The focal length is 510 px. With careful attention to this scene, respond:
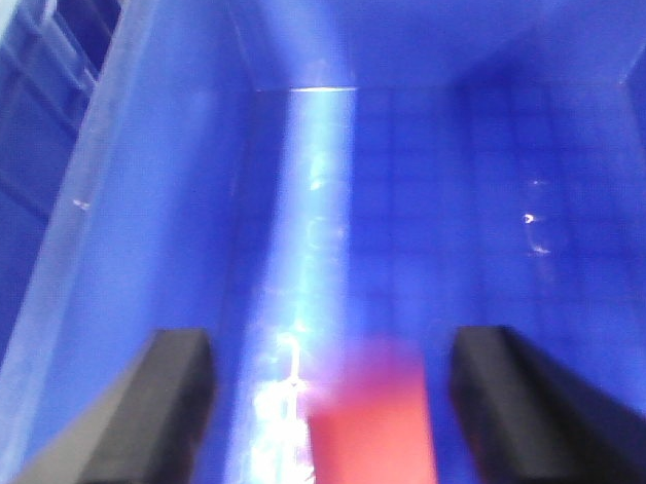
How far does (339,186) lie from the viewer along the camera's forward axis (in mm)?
397

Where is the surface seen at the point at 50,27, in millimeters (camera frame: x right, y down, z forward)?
(-171, -135, 318)

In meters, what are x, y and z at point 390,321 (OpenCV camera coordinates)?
(0.045, 0.053, 0.346)

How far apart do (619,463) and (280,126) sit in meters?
0.391

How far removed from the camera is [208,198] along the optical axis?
344 millimetres

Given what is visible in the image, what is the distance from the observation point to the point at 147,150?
25.9cm

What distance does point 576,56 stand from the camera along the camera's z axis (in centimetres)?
39.3

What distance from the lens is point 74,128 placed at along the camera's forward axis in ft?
1.146

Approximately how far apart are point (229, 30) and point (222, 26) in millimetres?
15

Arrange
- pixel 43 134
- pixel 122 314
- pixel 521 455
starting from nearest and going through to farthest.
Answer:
pixel 521 455 < pixel 122 314 < pixel 43 134

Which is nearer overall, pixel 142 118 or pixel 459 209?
pixel 142 118

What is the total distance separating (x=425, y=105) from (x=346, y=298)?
0.182m

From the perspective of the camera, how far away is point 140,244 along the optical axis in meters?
0.254

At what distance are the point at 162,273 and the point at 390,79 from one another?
0.258m

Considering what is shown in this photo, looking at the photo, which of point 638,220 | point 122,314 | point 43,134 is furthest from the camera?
point 638,220

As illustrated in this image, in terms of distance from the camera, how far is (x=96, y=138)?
0.229m

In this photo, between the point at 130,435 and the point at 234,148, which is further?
the point at 234,148

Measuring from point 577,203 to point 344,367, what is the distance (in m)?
0.205

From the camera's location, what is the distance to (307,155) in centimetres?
41.3

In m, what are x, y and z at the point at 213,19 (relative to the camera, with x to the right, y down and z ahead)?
(-0.075, -0.154, 0.347)

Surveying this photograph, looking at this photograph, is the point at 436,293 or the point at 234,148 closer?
the point at 436,293

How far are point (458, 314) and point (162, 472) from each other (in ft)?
0.943

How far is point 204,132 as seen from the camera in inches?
13.16
